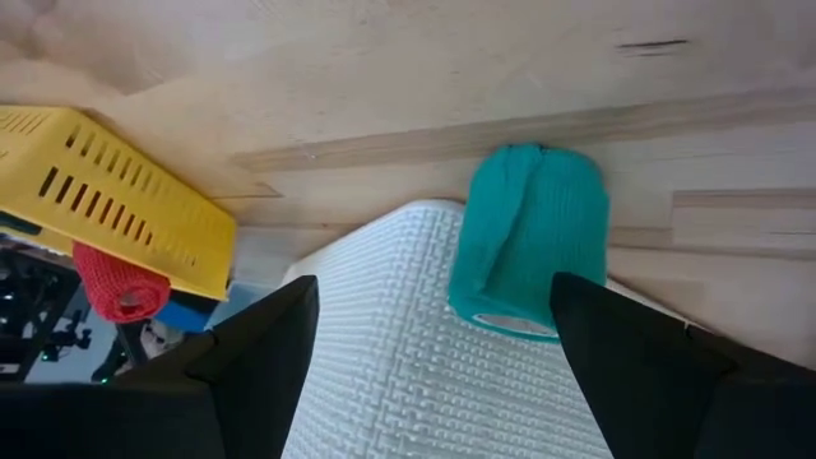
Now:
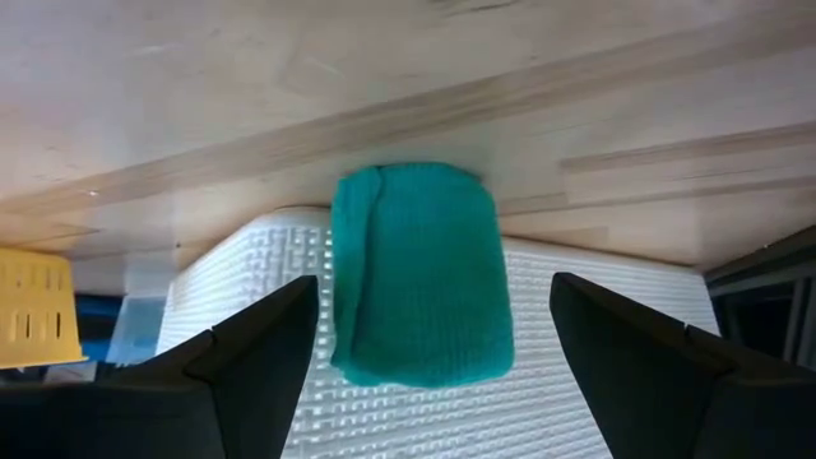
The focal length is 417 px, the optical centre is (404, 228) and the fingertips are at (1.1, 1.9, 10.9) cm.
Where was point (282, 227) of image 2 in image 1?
[435, 209]
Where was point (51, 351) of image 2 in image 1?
[206, 282]
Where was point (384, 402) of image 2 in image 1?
[485, 364]
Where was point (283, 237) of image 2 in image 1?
[435, 216]
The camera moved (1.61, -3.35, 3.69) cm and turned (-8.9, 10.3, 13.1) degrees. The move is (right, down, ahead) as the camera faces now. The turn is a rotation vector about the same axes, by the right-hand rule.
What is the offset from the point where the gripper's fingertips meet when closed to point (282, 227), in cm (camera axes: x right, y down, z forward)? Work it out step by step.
In image 1: (435, 209)
Lens distortion: small
Without the rotation = (435, 209) rotated by (8.9, -10.3, -13.1) degrees = (347, 145)
Disparity in y = 145 - 227 = -82 px
Pixels from centre = 145 - 228 = -83 px
Depth = (focal length * move down - pixels from centre * move ahead) / disparity = (417 * (-3.35) - (-83) * 3.69) / (-82) = (-1396.95 - (-306.27)) / (-82) = -1090.68 / (-82) = 13.3 cm
Right of the camera = (x - centre x) * depth / focal length = (282 - 404) * 13.3 / 417 = -3.9 cm
Down from the camera = (y - centre y) * depth / focal length = (227 - 228) * 13.3 / 417 = 0.0 cm
From the fingertips = (right, down, depth) - fingertips = (-3.9, 0.0, 13.3) - (1.1, 1.9, 10.9) = (-5.0, -1.9, 2.4) cm
If I closed now, would that point be between the fingertips? no
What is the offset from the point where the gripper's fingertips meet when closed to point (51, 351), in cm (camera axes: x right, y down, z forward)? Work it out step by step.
In image 1: (206, 282)
Lens distortion: small
Without the rotation = (206, 282) rotated by (8.9, -10.3, -13.1) degrees = (122, 276)
Disparity in y = 276 - 351 = -75 px
Pixels from centre = 276 - 228 = 48 px
Depth = (focal length * move down - pixels from centre * move ahead) / disparity = (417 * (-3.35) - 48 * 3.69) / (-75) = (-1396.95 - 177.12) / (-75) = -1574.07 / (-75) = 21.0 cm
Right of the camera: about -18.0 cm
Down from the camera: about 6.3 cm
From the fingertips = (right, down, depth) - fingertips = (-18.0, 6.3, 21.0) - (1.1, 1.9, 10.9) = (-19.1, 4.4, 10.1) cm
If I closed now, would that point be between the fingertips? no
